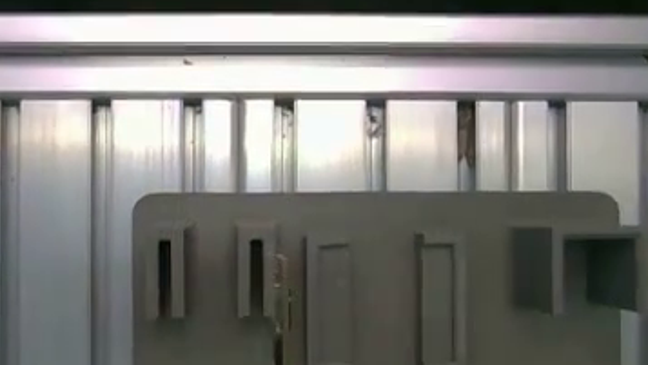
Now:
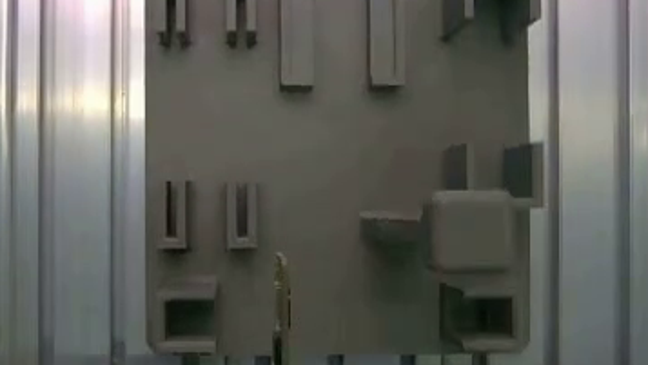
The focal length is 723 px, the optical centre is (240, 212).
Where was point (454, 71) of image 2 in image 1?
[527, 345]
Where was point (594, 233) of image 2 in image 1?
out of view
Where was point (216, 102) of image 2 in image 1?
out of view
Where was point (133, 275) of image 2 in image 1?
out of view
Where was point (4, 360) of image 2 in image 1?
out of view
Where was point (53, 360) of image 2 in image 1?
out of view
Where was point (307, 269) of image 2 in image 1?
out of view
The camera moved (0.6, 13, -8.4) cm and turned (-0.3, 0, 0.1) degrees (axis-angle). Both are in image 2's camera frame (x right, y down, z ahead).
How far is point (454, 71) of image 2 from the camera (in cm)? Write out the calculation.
Match in image 1: (527, 345)
Lens distortion: small
Corrected for the turn = (527, 345) rotated by (0.3, 0, -0.1) degrees = (527, 341)
Disparity in y = 341 − 71 = 270 px
Pixels from centre = 341 − 212 = 129 px
Depth = (focal length × move down − pixels from centre × move ahead) ÷ disparity = (723 × 13 − 129 × (-8.4)) ÷ 270 = (9399 − (-1083.6)) ÷ 270 = 10482.6 ÷ 270 = 38.8 cm
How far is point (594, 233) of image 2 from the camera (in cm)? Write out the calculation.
Match in image 1: out of view, so can't triangulate
Depth ≈ 39.4 cm
